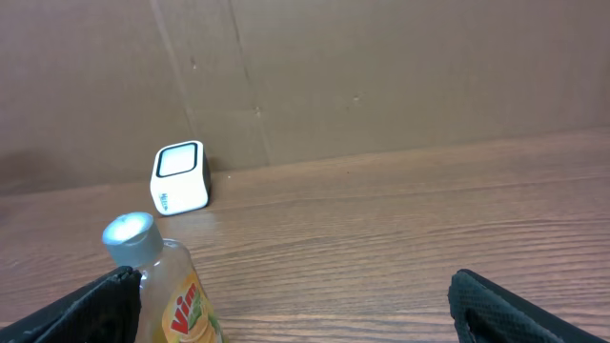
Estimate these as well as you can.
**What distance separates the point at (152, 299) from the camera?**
Roughly 201 millimetres.

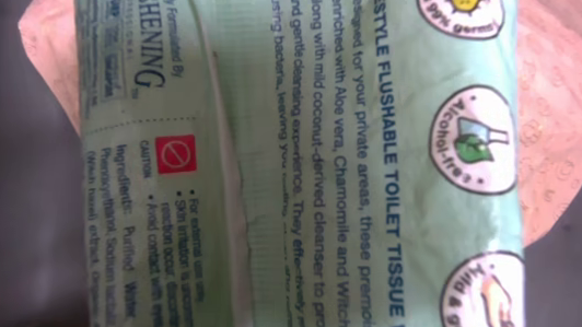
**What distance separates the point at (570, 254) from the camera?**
Roughly 107 millimetres.

